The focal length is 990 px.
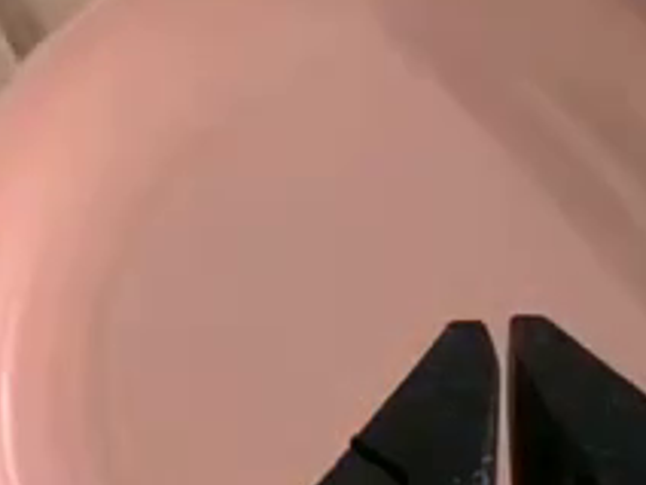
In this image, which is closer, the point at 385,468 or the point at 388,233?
the point at 385,468

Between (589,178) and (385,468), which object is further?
(589,178)

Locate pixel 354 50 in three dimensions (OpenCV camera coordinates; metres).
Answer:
(0.008, -0.044, 0.228)

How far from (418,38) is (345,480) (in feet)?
0.549

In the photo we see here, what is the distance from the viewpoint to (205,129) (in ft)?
0.755

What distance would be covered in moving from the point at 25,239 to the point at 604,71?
13.1 centimetres

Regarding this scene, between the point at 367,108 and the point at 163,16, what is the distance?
0.164ft

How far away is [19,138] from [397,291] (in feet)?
0.290

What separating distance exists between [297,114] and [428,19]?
0.122 ft

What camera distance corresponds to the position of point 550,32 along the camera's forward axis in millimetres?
216

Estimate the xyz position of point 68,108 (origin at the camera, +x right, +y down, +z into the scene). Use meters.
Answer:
(-0.055, -0.029, 0.220)

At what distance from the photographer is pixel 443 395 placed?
0.277 feet

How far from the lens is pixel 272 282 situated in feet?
0.740

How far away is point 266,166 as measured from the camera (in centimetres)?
23.0

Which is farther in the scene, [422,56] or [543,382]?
[422,56]

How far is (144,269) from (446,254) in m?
0.068

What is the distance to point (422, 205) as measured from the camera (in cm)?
22.5

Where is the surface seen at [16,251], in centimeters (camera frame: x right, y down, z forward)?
(-6.5, 0.2, 21.9)

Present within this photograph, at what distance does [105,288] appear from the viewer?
22.4 centimetres

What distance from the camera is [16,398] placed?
0.701 feet

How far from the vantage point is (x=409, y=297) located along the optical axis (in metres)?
0.221
